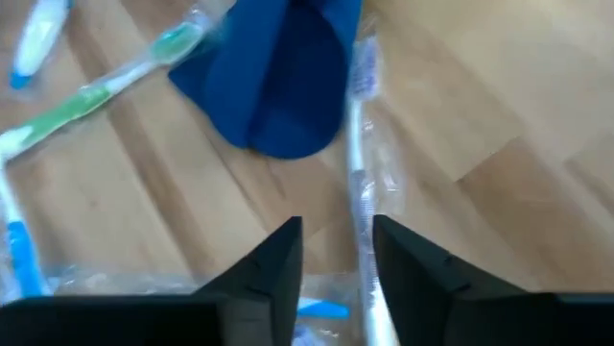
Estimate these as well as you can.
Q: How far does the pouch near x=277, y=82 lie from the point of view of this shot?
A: roughly 156 mm
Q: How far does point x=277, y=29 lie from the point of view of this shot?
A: roughly 152 mm
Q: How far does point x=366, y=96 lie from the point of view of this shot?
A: roughly 154 mm
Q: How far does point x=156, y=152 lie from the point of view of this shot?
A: roughly 173 mm
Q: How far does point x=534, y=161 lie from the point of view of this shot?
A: roughly 142 mm
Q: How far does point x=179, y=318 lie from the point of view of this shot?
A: roughly 34 mm
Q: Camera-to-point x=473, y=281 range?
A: roughly 61 mm
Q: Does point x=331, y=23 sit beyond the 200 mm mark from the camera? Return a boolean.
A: false
